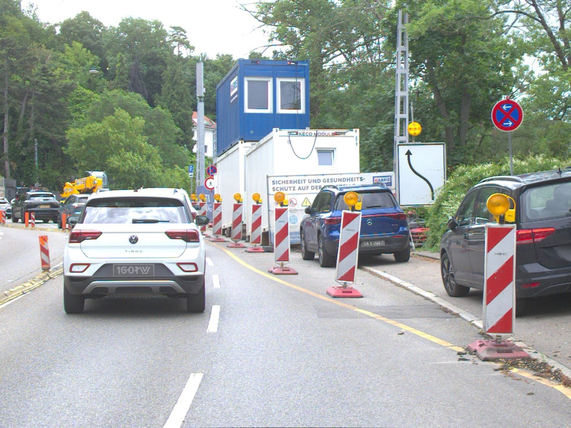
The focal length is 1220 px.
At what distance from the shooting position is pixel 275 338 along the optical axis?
1309 cm

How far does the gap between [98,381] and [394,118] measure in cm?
3302

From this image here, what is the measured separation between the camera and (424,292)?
61.0 ft

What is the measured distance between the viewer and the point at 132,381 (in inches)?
398

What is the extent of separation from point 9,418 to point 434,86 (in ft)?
115

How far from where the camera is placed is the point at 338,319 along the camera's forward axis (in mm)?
14987

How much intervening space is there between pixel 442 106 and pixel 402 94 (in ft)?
9.94

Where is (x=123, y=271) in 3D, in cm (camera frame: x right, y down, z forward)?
(-190, 67, 1433)

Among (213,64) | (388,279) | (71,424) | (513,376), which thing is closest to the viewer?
(71,424)

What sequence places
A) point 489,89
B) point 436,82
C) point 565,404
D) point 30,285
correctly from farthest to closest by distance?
point 436,82 > point 489,89 > point 30,285 > point 565,404

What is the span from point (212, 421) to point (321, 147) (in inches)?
1025

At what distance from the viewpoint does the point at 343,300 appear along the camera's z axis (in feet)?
56.9

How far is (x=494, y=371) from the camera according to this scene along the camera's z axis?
10721mm

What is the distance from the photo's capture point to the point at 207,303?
584 inches

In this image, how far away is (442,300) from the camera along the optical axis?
1711 centimetres

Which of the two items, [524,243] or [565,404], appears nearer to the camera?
[565,404]

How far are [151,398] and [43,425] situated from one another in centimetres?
121

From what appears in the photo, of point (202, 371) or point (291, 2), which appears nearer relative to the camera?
point (202, 371)

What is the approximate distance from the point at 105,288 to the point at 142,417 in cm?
599

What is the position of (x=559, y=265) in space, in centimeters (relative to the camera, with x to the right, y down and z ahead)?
(257, 48, 1147)

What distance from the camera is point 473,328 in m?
13.9

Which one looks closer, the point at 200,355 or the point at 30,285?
the point at 200,355

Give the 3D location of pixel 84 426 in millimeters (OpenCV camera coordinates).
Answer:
(-1322, 1394, 8060)
